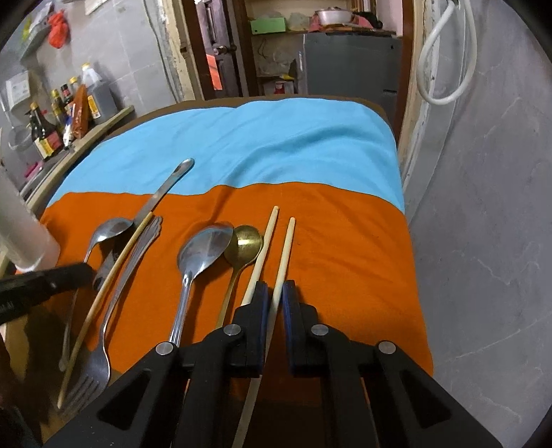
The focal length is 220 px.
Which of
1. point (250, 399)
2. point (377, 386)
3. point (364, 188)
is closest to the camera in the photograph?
point (377, 386)

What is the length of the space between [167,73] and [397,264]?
74.7 centimetres

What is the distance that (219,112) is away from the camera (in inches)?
9.89

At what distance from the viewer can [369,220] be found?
151 mm

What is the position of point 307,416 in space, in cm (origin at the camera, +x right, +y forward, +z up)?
(1.5, 7.1, -9.0)

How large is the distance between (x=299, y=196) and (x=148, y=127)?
0.844 ft

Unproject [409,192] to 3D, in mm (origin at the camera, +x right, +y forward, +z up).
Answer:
(526, 737, 129)

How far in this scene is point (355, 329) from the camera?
102 mm

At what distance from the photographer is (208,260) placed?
0.410 ft

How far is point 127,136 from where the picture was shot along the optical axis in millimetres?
265

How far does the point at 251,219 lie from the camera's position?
158 mm

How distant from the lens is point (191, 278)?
4.70 inches

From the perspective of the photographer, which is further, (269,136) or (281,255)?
(269,136)

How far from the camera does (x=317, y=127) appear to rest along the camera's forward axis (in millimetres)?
207

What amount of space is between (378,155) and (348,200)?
0.248 feet

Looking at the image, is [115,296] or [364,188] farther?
[364,188]

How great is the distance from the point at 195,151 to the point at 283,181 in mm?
112

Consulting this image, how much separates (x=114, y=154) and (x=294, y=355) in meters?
0.336

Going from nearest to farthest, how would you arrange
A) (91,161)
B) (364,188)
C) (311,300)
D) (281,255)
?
(311,300) < (281,255) < (364,188) < (91,161)

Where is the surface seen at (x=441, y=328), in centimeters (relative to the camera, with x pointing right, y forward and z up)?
(54.1, 49.1, -33.2)

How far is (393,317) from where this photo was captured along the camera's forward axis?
0.105 meters

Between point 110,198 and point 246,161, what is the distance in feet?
0.533

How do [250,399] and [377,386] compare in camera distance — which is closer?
[377,386]
